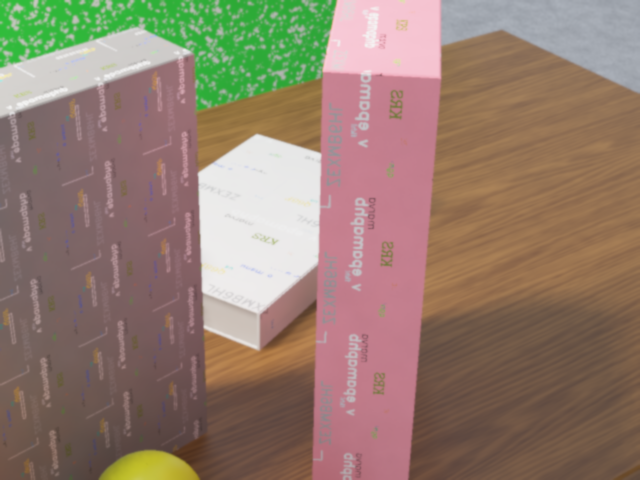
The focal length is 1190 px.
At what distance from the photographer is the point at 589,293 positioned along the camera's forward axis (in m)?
0.944

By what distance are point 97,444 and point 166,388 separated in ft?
0.180

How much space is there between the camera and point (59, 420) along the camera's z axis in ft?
2.259

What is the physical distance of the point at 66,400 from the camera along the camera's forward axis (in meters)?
0.686

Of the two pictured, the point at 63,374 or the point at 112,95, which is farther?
the point at 63,374

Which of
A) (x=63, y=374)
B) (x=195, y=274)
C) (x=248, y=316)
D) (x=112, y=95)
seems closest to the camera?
(x=112, y=95)

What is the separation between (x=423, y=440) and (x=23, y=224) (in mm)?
316

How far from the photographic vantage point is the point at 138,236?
67.5cm

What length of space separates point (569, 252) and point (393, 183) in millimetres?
452

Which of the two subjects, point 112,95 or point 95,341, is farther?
point 95,341

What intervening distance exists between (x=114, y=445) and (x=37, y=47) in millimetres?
617

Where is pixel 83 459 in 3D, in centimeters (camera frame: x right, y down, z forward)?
(-14.2, 13.2, 71.6)

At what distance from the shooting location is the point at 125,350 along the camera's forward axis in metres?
0.705

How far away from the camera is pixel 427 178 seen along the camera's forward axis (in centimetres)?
57.6

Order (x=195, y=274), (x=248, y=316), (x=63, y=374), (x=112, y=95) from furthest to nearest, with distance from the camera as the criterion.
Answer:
(x=248, y=316), (x=195, y=274), (x=63, y=374), (x=112, y=95)

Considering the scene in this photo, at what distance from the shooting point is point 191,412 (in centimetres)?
77.1

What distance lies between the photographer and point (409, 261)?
0.601 meters

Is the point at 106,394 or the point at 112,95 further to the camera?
the point at 106,394

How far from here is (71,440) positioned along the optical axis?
70.2 centimetres

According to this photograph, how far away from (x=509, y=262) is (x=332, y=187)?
42.6 cm

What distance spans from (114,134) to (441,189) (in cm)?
50.0

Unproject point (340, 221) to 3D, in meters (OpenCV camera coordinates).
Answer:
(0.010, -0.009, 0.593)

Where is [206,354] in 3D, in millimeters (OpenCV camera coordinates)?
(-82, 83, 865)
